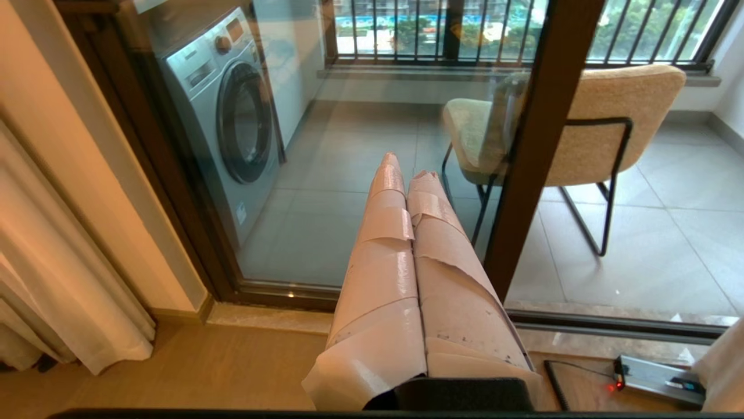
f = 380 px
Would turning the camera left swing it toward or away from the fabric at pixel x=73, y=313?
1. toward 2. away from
1. toward
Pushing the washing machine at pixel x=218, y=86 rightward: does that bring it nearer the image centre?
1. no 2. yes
2. yes
